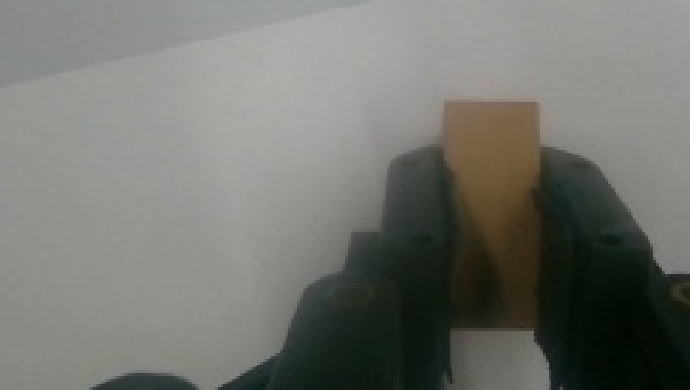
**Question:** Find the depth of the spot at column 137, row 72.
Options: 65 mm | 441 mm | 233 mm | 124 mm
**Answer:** 124 mm

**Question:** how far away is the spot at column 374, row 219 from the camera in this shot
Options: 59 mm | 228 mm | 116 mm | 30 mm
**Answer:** 116 mm

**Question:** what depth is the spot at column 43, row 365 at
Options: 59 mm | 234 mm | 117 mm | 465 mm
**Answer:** 117 mm

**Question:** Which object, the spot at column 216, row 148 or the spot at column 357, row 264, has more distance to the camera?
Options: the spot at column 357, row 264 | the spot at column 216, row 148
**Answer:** the spot at column 216, row 148

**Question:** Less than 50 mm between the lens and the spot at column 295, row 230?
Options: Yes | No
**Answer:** No

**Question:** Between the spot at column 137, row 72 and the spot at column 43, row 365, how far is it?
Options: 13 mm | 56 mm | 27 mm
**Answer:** 56 mm

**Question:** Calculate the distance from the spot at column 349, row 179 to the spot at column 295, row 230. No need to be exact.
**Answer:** 14 mm.

